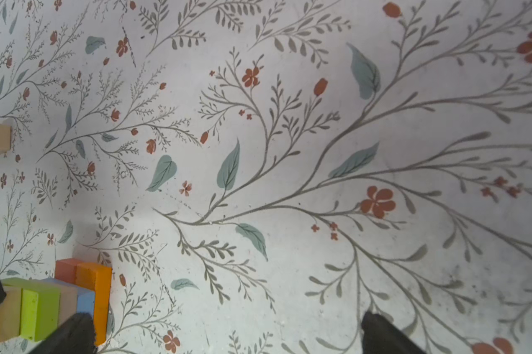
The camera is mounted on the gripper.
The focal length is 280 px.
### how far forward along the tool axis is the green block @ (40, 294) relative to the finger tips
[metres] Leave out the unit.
0.072

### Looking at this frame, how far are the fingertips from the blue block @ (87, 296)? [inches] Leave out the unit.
6.7

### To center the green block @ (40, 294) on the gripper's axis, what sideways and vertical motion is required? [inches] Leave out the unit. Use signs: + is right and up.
-4.9, -2.6

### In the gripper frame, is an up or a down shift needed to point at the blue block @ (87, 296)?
down

